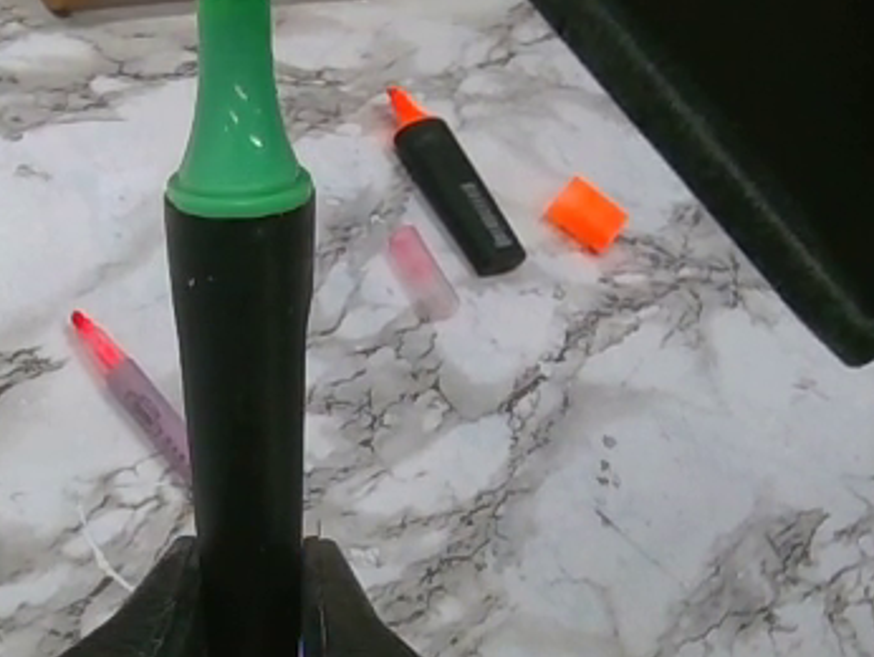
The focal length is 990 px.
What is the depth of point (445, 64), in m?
0.479
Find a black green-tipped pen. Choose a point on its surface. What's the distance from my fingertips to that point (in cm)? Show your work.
Where the fingertips would meet: at (259, 562), depth ≈ 14.9 cm
Black green-tipped pen: at (241, 190), depth ≈ 9.6 cm
Forward = object depth − fingertip depth = 9.6 − 14.9 = -5.3 cm
Right of the fingertips ≈ 0.1 cm
Down from the fingertips ≈ -4.3 cm
Total distance = √(forward² + right² + down²) = √((-5.3)² + 0.1² + (-4.3)²) = 6.8 cm
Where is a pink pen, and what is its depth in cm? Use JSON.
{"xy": [130, 385], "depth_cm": 31.8}
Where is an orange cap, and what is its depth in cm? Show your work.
Location: (579, 210)
Opposite edges: (560, 195), (615, 236)
Size in the image = √((615 − 560)² + (236 − 195)²) = 69 px
Physical size ≈ 3.0 cm
Depth = focal length × physical size ÷ size in the image = 990 × 3.0 ÷ 69 = 43.0 cm
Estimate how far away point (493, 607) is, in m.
0.329
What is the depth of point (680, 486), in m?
0.385
